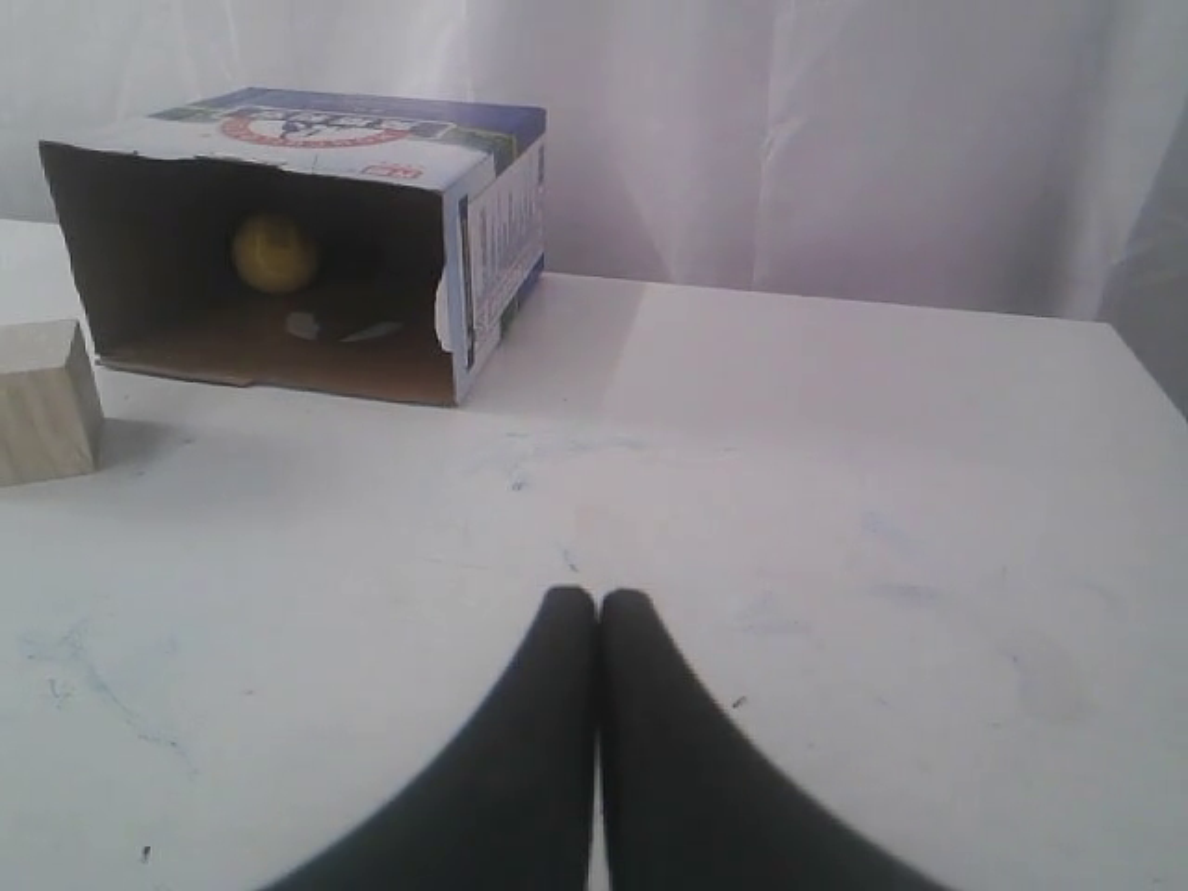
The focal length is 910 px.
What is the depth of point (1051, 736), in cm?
34.2
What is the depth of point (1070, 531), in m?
0.452
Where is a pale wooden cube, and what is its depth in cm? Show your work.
Position in the image: (47, 398)
Edge pixels: (51, 322), (51, 479)
Apparent size = 479 - 322 = 157 px
Physical size ≈ 8.4 cm
Depth = focal length · physical size / apparent size = 910 · 8.4 / 157 = 48.7 cm
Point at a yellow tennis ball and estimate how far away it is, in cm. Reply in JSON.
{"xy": [271, 253], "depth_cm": 66.4}
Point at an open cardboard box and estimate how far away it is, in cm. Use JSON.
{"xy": [487, 231], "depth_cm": 55.9}
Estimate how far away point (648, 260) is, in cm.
78.6
